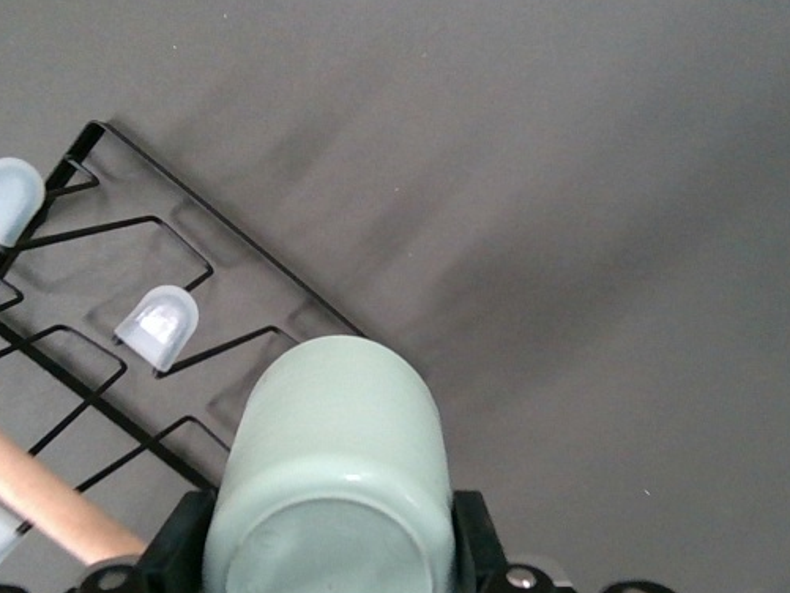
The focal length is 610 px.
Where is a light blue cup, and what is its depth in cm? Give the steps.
Location: (330, 546)
Edges: (215, 512), (450, 512)
Size in pixels = 450 − 215 = 235 px
Actual size ≈ 5.1 cm
Distance from the camera = focal length × actual size ÷ size in pixels = 610 × 5.1 ÷ 235 = 13.2 cm
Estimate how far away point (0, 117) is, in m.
0.324
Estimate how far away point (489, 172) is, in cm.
32.9
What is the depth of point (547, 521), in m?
0.365
